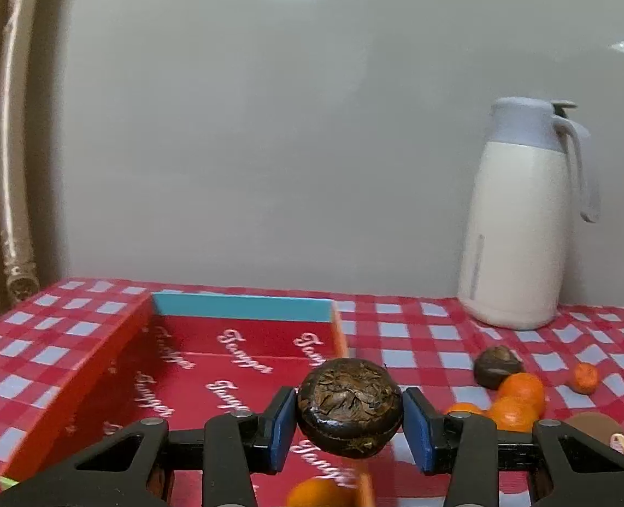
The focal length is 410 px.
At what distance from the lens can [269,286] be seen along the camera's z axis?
56.2 centimetres

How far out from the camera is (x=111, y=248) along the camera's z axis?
0.58 m

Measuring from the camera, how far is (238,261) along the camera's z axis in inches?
22.05

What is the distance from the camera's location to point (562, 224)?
1.252 feet

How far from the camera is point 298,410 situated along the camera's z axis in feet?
0.41

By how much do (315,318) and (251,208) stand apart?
250 mm

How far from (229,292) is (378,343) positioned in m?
0.22

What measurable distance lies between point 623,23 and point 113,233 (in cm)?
84.8

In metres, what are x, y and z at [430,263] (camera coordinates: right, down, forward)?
(0.158, 0.011, 0.532)

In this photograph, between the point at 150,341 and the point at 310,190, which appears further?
the point at 310,190

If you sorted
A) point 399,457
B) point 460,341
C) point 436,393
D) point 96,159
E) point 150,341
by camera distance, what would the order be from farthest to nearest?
point 96,159 > point 460,341 > point 150,341 > point 436,393 > point 399,457

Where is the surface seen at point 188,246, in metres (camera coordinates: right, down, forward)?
(-0.175, -0.013, 0.562)

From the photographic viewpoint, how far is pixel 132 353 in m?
0.29

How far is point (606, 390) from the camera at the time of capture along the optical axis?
27.6 centimetres

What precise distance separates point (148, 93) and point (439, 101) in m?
0.40

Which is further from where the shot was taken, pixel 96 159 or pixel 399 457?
pixel 96 159

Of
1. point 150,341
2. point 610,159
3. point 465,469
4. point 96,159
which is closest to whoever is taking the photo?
point 465,469

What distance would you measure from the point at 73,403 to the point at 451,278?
47.3 cm

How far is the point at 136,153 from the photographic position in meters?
0.54

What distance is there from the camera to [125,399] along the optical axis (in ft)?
0.86

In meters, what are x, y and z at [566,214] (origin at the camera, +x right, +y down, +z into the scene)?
(0.272, -0.049, 0.380)

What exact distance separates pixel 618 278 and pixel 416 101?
40.8 cm
